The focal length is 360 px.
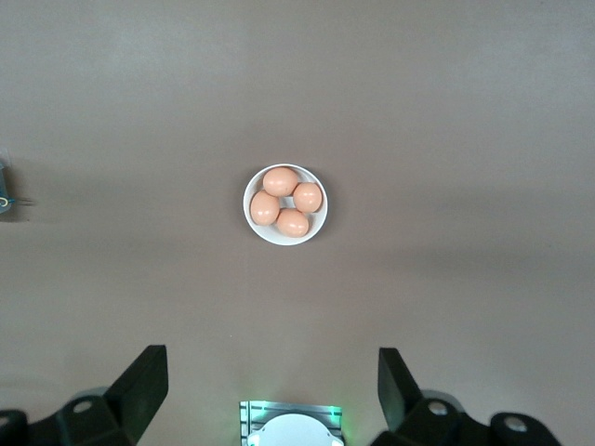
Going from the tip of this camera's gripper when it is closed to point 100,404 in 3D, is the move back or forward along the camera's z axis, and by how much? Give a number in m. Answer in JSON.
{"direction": "back", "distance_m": 0.055}

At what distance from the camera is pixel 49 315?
65.2 centimetres

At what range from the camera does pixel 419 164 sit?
528 mm

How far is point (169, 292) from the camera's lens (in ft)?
2.040

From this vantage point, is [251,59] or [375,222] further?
[375,222]

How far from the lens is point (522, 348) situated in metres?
0.616

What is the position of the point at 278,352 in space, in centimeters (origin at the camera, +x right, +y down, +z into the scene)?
(-3.9, 23.2, 64.9)

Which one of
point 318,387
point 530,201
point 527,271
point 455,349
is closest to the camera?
point 530,201

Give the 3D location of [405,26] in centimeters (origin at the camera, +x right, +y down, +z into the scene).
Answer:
(14.0, -26.2, 47.2)

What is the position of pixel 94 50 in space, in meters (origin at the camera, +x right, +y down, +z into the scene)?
(-0.291, -0.247, 0.505)

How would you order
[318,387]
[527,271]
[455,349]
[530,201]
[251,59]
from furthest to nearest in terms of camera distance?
[318,387] > [455,349] > [527,271] > [530,201] > [251,59]

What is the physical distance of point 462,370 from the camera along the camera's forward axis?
0.638m

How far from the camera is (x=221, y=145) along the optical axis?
53.6 cm

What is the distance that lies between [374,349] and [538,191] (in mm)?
366

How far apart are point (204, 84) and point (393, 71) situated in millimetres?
266

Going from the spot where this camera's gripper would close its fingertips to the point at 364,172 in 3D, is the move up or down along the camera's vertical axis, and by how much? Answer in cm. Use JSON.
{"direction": "up", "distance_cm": 13.7}

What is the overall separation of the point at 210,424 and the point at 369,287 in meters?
0.432

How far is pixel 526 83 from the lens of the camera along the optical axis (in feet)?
1.590

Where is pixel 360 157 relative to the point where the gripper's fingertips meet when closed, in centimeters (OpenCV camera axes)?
(10.0, -15.8, 36.6)

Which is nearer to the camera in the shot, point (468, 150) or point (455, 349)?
point (468, 150)

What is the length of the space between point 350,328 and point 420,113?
36.6cm

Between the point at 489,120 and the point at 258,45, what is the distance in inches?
13.31

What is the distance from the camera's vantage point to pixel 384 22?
1.549 feet

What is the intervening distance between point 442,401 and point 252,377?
624 mm

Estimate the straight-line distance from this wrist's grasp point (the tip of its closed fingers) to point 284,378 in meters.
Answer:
0.552

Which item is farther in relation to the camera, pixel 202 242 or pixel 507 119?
pixel 202 242

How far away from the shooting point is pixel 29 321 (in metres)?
0.659
